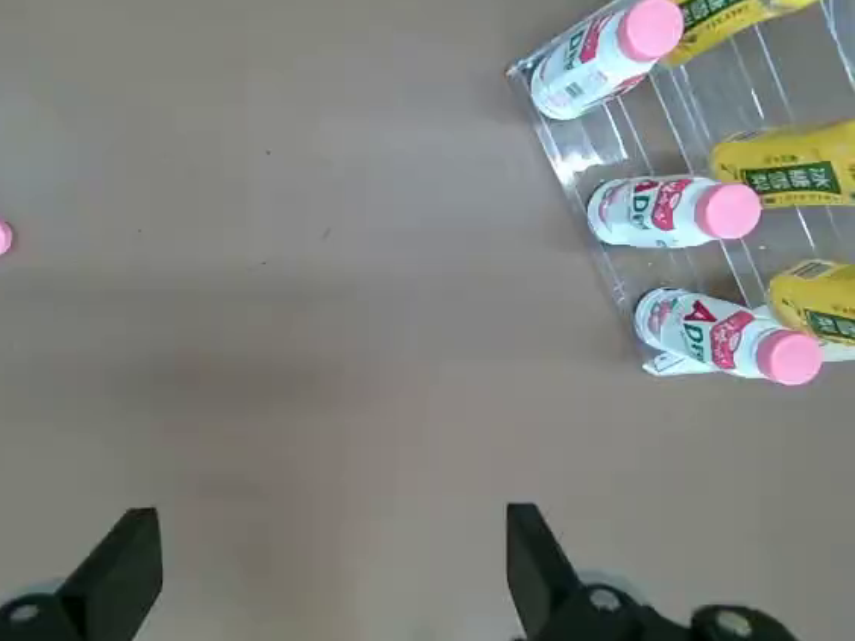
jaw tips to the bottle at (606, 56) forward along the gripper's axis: 29.6 cm.
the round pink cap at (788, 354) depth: 42.6 cm.
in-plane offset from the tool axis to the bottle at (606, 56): Right: 17.9 cm / up: 20.2 cm.
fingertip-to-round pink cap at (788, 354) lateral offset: Right: 31.3 cm.
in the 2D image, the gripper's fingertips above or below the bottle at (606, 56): Below.
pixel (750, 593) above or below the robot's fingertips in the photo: Below.
